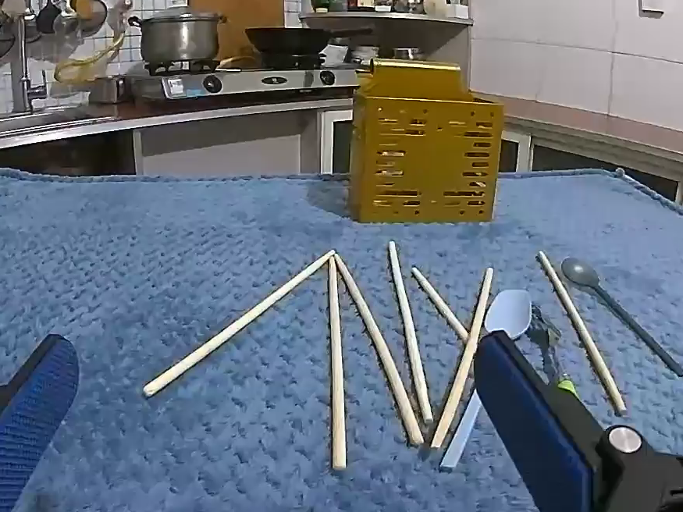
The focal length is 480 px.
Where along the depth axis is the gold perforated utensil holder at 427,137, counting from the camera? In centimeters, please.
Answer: 46 cm.
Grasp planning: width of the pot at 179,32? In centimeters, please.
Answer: 23 cm.
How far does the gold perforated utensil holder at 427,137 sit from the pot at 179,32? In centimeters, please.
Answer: 107 cm.
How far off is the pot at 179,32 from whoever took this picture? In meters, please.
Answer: 1.34 m.
